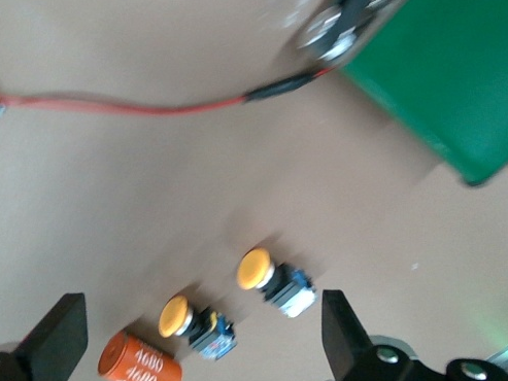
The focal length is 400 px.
Up or down in the image to point at the orange cylinder seen at [131, 364]?

It has to go down to point at the orange cylinder seen at [131, 364].

The yellow-capped button seen at [257, 266], left of the hand or right of it?

Right, no doubt.

Which way is the orange cylinder seen at [131, 364], left or right of the gripper jaws?

Left, I think.

How far past the fingertips, in the pointing direction, is the yellow-capped button seen at [257, 266]? I need it in centimeters.

20.5cm in the pointing direction.

From where this photo was taken, how far away is the orange cylinder seen at [131, 364]? I need it in centimeters.

The depth is 40.2cm.

